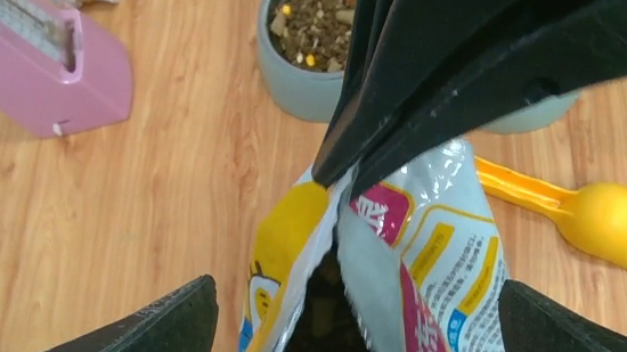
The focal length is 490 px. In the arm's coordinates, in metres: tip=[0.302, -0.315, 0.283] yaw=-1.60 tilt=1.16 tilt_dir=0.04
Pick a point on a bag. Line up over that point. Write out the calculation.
Bag: pixel (418, 254)
Spot straight below the gripper: (358, 288)
Offset right in the image ~ 0.016 m
Offset up in the image ~ 0.022 m
Image right, in the arm's axes = (cos(yaw), sin(yaw)) = (cos(-1.60), sin(-1.60)) = (-0.029, -1.000)
Image up, in the arm's axes = (-sin(yaw), cos(yaw)) = (1.000, -0.029)
Move = offset right * image right + offset up * image up = 0.016 * (-0.029, -1.000) + 0.022 * (1.000, -0.029) = (0.022, -0.017) m
Target = tip + move = (0.302, -0.315) + (0.022, -0.017) = (0.324, -0.332) m
Length of the move = sqrt(0.022**2 + (-0.017)**2) = 0.028 m
Lined up before the move (within 0.02 m)? 0.028 >= 0.02, so no
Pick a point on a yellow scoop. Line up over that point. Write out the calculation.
Yellow scoop: pixel (620, 228)
Spot straight below the gripper: (358, 288)
Offset right in the image ~ 0.162 m
Offset up in the image ~ 0.079 m
Image right, in the arm's axes = (cos(yaw), sin(yaw)) = (cos(-1.60), sin(-1.60)) = (-0.029, -1.000)
Image up, in the arm's axes = (-sin(yaw), cos(yaw)) = (1.000, -0.029)
Move = offset right * image right + offset up * image up = 0.162 * (-0.029, -1.000) + 0.079 * (1.000, -0.029) = (0.074, -0.164) m
Target = tip + move = (0.302, -0.315) + (0.074, -0.164) = (0.376, -0.479) m
Length of the move = sqrt(0.074**2 + (-0.164)**2) = 0.180 m
Lined up before the move (within 0.02 m)? 0.180 >= 0.02, so no
